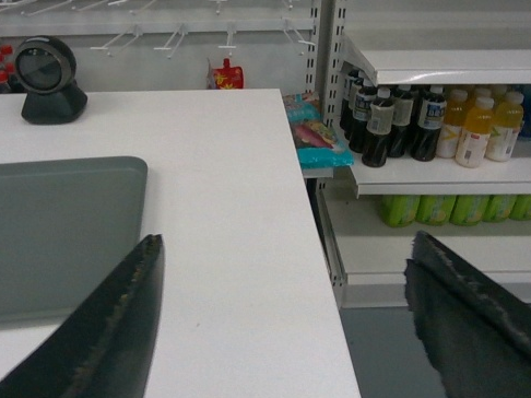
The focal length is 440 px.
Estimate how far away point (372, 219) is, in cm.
134.1
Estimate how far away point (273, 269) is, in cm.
43.4
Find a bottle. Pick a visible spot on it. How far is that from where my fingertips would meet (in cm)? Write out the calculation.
Where the fingertips would meet: at (278, 244), depth ≈ 10.1 cm
Bottle: at (507, 123), depth ≈ 108.8 cm
Forward = object depth - fingertip depth = 108.8 - 10.1 = 98.7 cm
Right of the fingertips ≈ 66.2 cm
Down from the fingertips ≈ -7.7 cm
Distance = √(forward² + right² + down²) = √(98.7² + 66.2² + (-7.7)²) = 119.1 cm
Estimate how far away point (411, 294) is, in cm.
10.0
